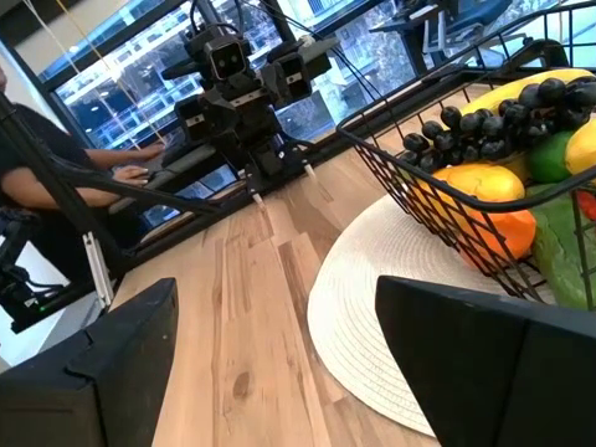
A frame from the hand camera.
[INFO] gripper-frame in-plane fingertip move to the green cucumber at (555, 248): right by 18.9cm, down by 5.0cm
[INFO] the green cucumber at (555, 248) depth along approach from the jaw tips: 13.9cm
